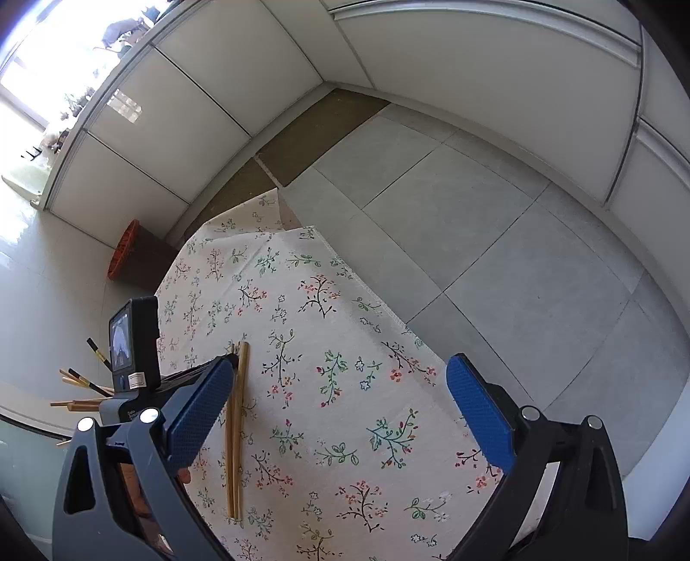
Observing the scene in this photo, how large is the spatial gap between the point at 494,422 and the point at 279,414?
0.23 m

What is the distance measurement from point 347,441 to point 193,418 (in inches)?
6.79

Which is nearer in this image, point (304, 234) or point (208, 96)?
point (304, 234)

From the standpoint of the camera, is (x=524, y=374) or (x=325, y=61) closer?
(x=524, y=374)

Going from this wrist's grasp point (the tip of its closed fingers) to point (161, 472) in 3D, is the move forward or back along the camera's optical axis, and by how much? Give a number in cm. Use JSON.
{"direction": "back", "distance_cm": 8.9}

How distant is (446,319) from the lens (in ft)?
1.49

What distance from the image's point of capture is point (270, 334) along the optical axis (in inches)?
11.43

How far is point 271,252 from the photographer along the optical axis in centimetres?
33.8

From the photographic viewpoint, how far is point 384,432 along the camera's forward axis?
0.19 meters

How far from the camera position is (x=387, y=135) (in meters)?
0.70

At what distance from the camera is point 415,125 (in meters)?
0.66

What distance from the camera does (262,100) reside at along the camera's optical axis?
85.2 cm

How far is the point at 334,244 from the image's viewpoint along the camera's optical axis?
640mm

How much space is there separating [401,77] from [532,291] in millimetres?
605

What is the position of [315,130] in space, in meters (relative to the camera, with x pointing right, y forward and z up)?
(-0.093, 0.886, 0.589)

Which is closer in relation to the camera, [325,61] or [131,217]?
[325,61]

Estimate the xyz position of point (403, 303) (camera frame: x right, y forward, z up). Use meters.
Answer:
(0.122, 0.507, -0.035)

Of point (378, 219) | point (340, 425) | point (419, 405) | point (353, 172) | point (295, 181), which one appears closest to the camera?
point (419, 405)

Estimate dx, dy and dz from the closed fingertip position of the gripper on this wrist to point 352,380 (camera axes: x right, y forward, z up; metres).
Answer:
(0.009, 0.097, -0.048)

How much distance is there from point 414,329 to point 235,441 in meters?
0.36

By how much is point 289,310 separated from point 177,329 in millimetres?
250

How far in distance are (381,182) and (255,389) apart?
1.852 feet

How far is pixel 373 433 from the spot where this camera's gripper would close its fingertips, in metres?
0.12

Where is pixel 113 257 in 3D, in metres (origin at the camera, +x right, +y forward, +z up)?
(-0.971, 0.826, 0.118)

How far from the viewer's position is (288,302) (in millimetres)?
293

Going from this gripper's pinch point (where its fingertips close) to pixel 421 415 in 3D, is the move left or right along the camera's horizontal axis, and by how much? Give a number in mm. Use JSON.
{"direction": "right", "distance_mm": 63}

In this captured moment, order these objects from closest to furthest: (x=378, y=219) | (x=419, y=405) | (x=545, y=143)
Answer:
(x=419, y=405)
(x=545, y=143)
(x=378, y=219)
